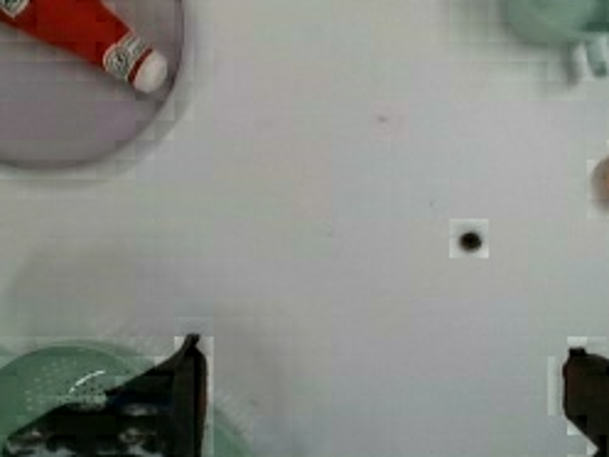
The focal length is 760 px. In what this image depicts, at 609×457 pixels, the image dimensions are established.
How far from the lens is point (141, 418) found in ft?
0.381

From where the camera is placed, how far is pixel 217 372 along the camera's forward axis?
22.99 inches

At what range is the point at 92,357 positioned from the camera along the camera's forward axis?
0.573m

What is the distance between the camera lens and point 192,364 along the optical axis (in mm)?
143
